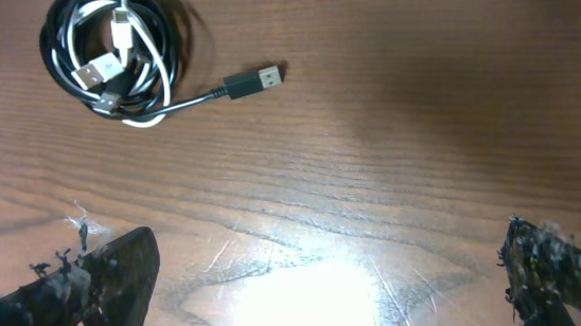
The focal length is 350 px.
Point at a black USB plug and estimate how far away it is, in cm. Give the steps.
Location: (252, 83)
Opposite edges: (224, 89), (281, 73)
Apparent span = √((281 − 224)² + (89 − 73)²) = 59 px
Actual span ≈ 3.6 cm
Depth = focal length × actual span / apparent span = 350 × 3.6 / 59 = 21.4 cm
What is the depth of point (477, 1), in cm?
19.2
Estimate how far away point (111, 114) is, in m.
0.221
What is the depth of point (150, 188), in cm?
23.1
